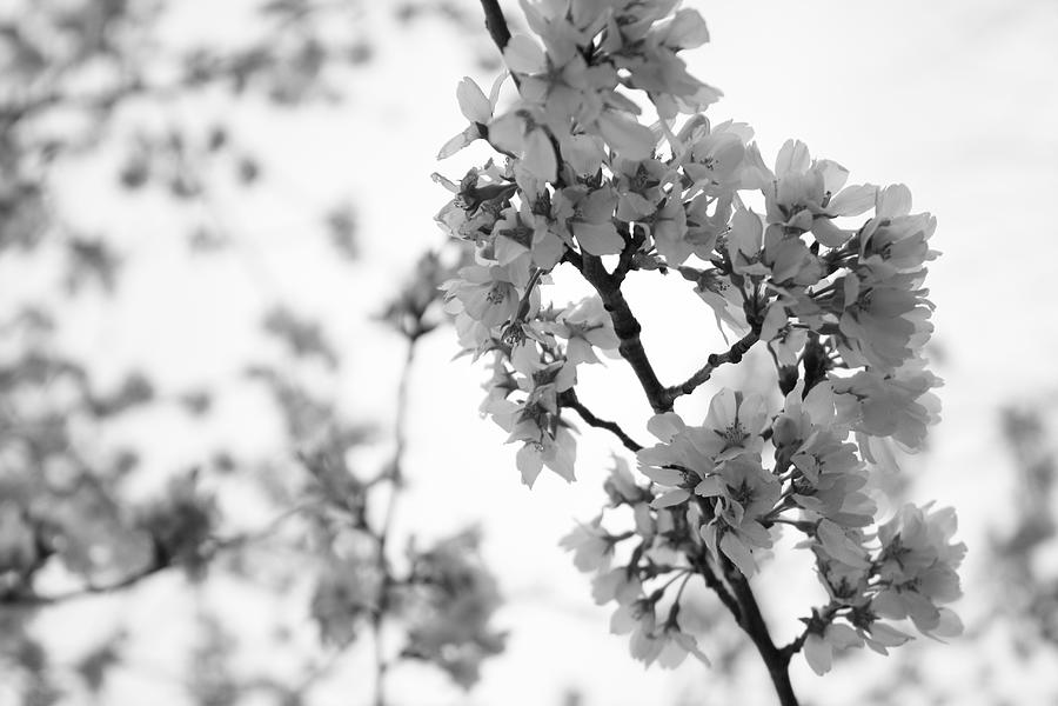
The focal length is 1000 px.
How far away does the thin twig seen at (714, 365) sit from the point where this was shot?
13.7 inches
